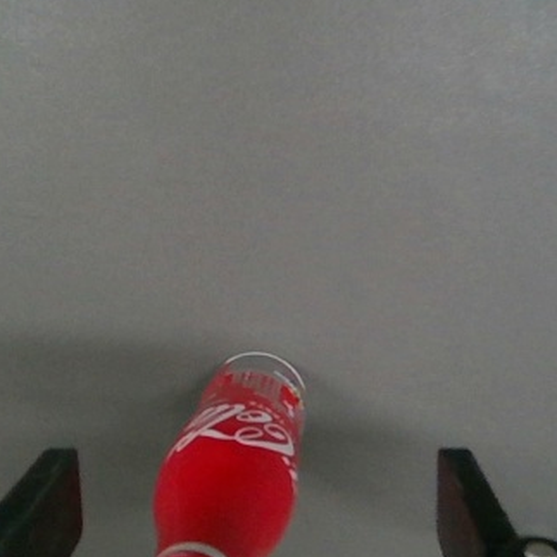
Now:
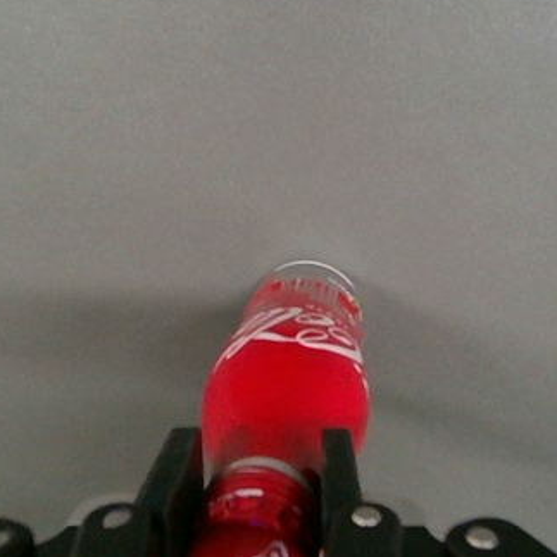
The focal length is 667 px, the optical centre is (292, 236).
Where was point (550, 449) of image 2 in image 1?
hidden
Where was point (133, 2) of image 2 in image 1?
[86, 128]
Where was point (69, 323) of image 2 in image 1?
[13, 407]
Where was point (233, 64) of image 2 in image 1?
[171, 186]
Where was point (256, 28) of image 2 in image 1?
[192, 156]
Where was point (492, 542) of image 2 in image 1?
on the gripper
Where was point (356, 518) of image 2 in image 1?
on the gripper
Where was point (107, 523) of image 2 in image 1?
on the gripper
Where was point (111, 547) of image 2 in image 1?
on the gripper
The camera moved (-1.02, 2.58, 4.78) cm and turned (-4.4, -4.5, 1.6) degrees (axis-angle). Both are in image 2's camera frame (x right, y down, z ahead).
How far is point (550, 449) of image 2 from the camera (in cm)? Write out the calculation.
In image 1: hidden, so can't triangulate
Estimated depth ~ 30.5 cm
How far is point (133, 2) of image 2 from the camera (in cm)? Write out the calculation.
In image 1: (86, 128)
Lens distortion: small
With the camera's turn undone = (86, 128) rotated by (4.4, 4.5, -1.6) degrees = (136, 83)
Parallax in y = 83 - 2 = 81 px
Pixels from centre = 83 - 236 = -153 px
Depth = (focal length * move down - pixels from centre * move ahead) / parallax = (667 * 2.58 - (-153) * 4.78) / 81 = (1720.86 - (-731.34)) / 81 = 2452.2 / 81 = 30.3 cm
